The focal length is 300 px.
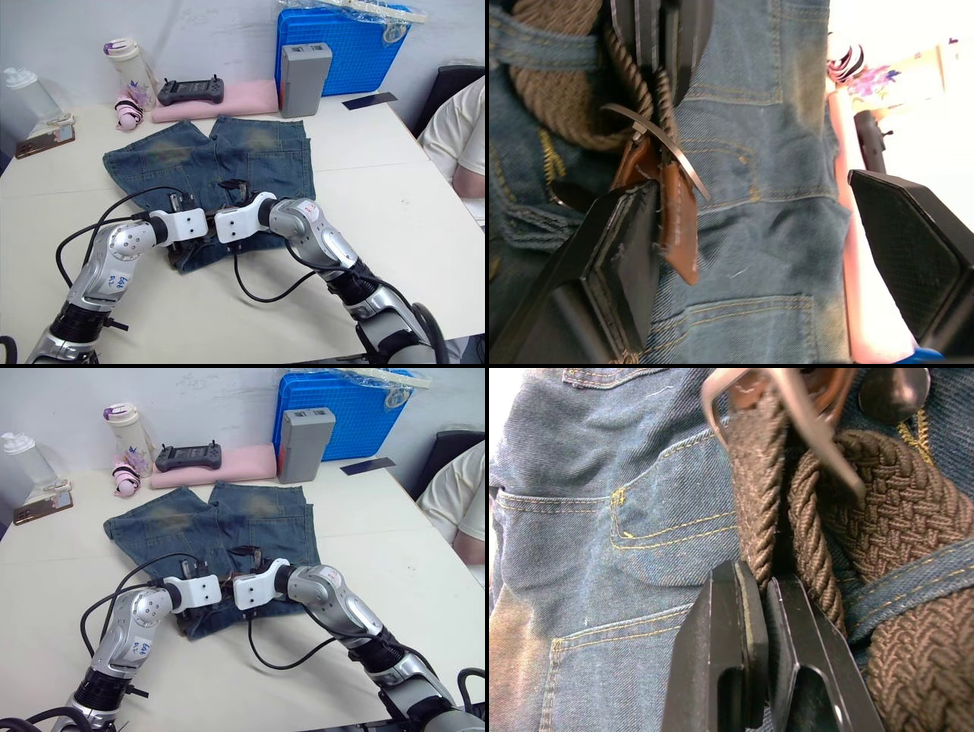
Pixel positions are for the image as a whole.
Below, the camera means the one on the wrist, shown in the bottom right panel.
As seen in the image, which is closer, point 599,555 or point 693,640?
point 693,640

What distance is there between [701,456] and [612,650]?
9.1 cm

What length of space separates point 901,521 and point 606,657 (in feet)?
0.419

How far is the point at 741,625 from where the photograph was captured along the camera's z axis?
0.208 ft

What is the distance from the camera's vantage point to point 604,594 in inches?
5.55

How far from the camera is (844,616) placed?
7.8 centimetres

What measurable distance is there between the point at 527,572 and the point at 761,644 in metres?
0.155

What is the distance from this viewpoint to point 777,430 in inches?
2.67

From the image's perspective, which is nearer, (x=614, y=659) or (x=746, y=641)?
(x=746, y=641)

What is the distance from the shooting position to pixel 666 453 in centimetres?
11.5

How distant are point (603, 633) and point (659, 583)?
0.047 meters

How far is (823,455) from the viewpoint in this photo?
0.071m

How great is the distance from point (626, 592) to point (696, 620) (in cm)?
7.7

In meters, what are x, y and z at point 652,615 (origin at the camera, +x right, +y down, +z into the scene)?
(-0.031, 0.027, 0.121)

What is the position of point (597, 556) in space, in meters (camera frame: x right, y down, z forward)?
(-0.066, 0.004, 0.148)

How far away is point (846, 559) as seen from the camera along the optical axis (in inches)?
3.36

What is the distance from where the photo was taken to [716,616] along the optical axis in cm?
6.4

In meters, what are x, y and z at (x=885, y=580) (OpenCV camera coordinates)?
(0.039, 0.008, 0.075)

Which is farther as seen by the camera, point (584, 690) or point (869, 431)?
point (584, 690)

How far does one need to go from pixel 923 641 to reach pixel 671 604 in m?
0.084

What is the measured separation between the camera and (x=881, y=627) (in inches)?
2.85
